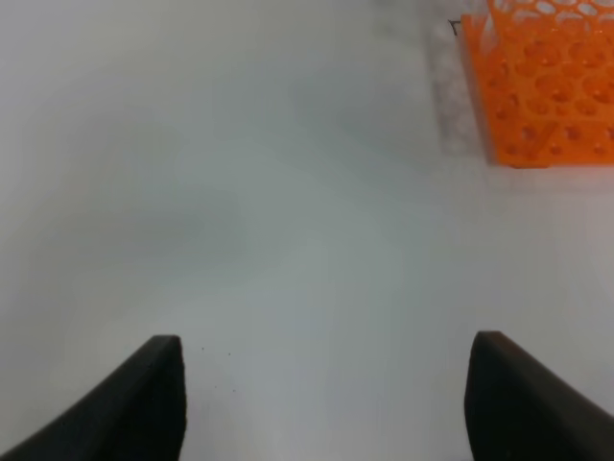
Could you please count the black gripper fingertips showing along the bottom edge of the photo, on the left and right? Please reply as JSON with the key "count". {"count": 2}
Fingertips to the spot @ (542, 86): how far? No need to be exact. 39 cm
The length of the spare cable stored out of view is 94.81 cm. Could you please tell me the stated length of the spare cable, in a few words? It is 94.81 cm.
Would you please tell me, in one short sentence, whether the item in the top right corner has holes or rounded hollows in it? Yes, it is covered in a pattern of rounded openings.
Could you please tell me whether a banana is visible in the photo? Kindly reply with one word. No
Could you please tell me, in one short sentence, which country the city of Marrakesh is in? Marrakesh is in Morocco.
